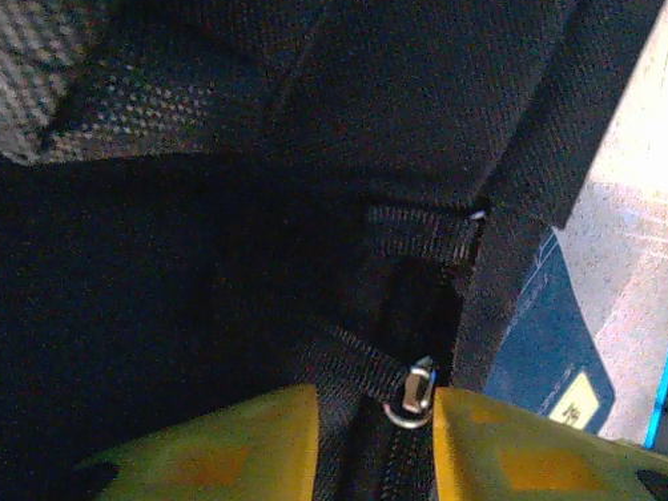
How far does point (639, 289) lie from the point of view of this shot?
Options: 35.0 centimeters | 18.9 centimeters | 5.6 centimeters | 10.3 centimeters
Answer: 35.0 centimeters
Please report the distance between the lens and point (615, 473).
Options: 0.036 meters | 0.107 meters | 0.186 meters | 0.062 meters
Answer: 0.062 meters
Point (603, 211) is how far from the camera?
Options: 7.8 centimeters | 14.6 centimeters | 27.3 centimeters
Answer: 27.3 centimeters
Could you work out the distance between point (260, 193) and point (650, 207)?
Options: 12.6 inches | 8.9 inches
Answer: 12.6 inches
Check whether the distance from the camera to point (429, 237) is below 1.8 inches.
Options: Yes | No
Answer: No
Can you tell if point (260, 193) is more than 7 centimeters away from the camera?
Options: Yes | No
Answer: Yes
